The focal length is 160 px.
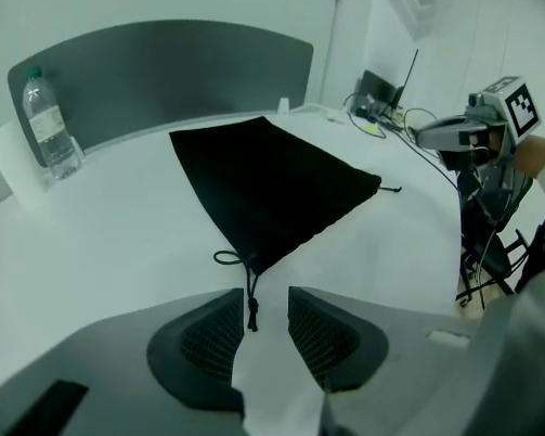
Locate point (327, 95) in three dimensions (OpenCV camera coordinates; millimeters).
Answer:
(342, -734, 814)

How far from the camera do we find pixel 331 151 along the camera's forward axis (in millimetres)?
329

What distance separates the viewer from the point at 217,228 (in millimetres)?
160

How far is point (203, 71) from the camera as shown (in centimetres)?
28.0

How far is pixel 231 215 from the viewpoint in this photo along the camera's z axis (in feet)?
0.55

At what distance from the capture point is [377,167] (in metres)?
0.31

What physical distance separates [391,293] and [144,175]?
0.34 metres

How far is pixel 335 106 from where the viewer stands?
0.82 metres

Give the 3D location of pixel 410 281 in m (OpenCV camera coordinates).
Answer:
(0.144, 0.069, 0.139)

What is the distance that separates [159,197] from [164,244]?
0.07 metres

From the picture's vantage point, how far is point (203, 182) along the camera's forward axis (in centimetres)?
20.1

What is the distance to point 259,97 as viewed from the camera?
0.41 metres

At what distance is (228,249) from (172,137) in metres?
0.29

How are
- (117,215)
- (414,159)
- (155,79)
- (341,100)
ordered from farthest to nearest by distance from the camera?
(341,100)
(414,159)
(155,79)
(117,215)

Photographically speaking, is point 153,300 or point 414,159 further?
point 414,159

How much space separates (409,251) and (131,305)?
28.7 centimetres

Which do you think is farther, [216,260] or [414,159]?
[414,159]

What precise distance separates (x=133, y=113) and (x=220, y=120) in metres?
0.22

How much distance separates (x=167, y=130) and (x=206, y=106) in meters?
0.12

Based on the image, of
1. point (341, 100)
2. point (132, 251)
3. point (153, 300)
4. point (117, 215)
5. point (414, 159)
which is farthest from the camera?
point (341, 100)

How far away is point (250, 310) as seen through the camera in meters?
0.11

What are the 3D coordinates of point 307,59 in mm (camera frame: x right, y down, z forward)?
(118, -518, 394)

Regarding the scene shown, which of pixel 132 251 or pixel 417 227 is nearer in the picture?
pixel 132 251
